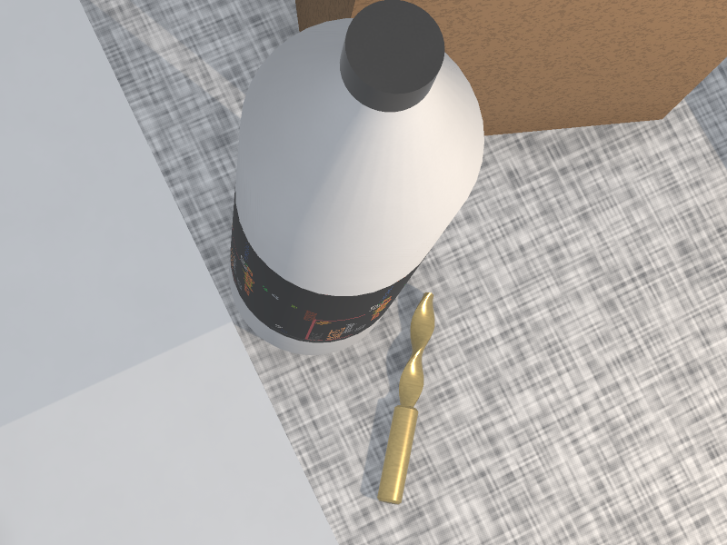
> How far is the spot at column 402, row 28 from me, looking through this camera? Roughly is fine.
15 inches
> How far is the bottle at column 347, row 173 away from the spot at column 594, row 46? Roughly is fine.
9 inches
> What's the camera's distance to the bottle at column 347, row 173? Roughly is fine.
16 inches
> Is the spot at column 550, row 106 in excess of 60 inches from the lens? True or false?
false
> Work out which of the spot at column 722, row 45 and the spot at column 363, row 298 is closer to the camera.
the spot at column 363, row 298
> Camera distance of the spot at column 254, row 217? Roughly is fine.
19 inches
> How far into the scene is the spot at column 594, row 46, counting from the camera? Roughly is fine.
23 inches
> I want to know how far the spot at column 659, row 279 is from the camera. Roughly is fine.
28 inches
